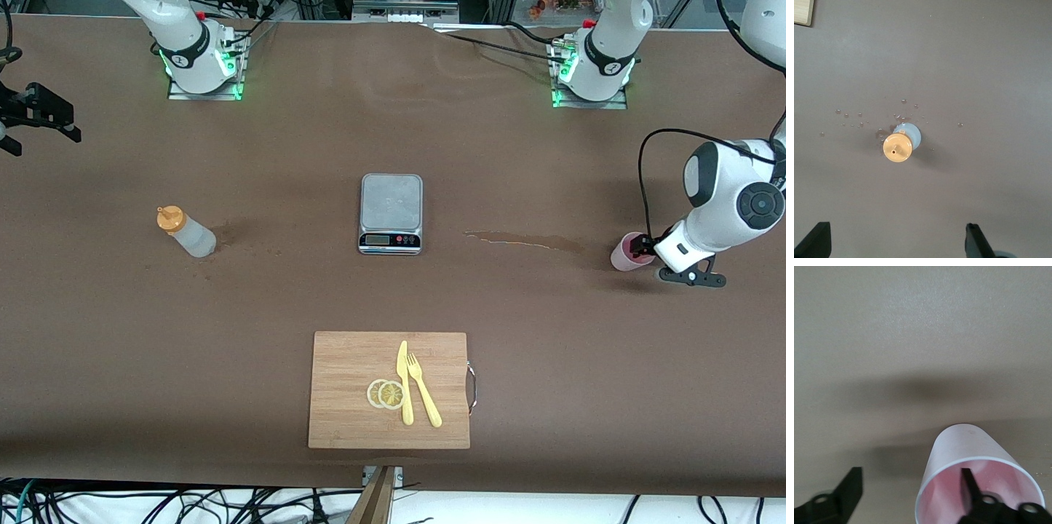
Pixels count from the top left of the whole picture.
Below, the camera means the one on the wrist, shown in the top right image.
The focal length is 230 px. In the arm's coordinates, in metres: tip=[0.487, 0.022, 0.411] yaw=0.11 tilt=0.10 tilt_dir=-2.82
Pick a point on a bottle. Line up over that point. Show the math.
Bottle: pixel (901, 143)
Where the gripper would land: (926, 145)
Gap right in the picture ≈ -0.037 m
Gap up in the picture ≈ 0.026 m
Picture right, in the arm's axes = (cos(yaw), sin(yaw)) = (cos(0.11), sin(0.11)) = (0.994, 0.110)
Picture up, in the arm's axes = (-sin(yaw), cos(yaw)) = (-0.110, 0.994)
Move = gap right × picture right + gap up × picture up = -0.037 × (0.994, 0.110) + 0.026 × (-0.110, 0.994) = (-0.040, 0.022) m
Target = tip + move = (0.487, 0.022) + (-0.040, 0.022) = (0.447, 0.044) m
Length of the move = √((-0.040)² + 0.022²) = 0.046 m
Already lined up (within 0.02 m)? 0.046 ≥ 0.02, so no
